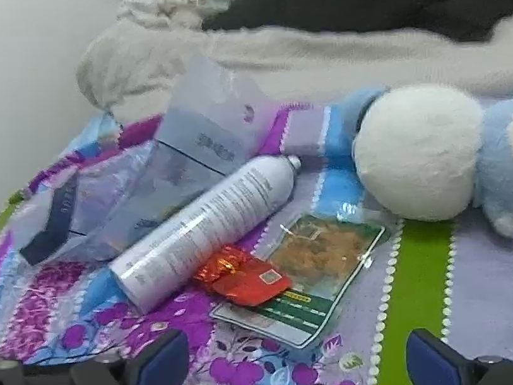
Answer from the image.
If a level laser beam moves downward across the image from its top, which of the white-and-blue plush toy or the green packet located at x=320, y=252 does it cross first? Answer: the white-and-blue plush toy
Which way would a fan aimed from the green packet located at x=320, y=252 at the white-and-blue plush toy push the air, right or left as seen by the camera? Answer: right
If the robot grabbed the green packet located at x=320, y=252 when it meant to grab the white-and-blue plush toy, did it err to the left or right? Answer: left
